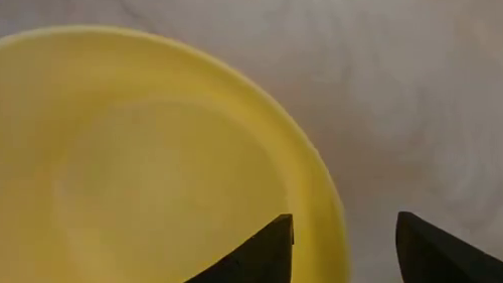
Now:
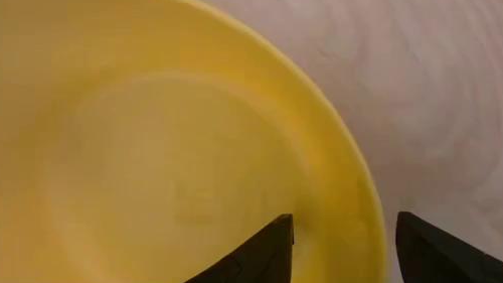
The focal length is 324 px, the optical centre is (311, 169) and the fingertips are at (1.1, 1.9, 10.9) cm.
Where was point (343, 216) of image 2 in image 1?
[323, 219]
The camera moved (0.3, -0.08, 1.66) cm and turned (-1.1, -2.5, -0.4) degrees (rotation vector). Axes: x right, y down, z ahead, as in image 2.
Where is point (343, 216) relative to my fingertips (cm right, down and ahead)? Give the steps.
In image 1: (323, 219)
Lens distortion: small
Corrected for the turn = (323, 219) rotated by (1.1, 2.5, 0.4) degrees = (337, 213)
Parallax in x = 337 − 343 = -6 px, too small to triangulate
Depth ≈ 10.7 cm
Right of the camera = (x − centre x) × depth ÷ focal length = (343 − 311) × 10.7 ÷ 324 = 1.1 cm
Down from the camera = (y − centre y) × depth ÷ focal length = (216 − 169) × 10.7 ÷ 324 = 1.6 cm
From the fingertips = (right, down, depth) − fingertips = (1.1, 1.6, 10.7) − (1.1, 1.9, 10.9) = (0.0, -0.3, -0.2) cm
Would the fingertips close on that exact spot? yes
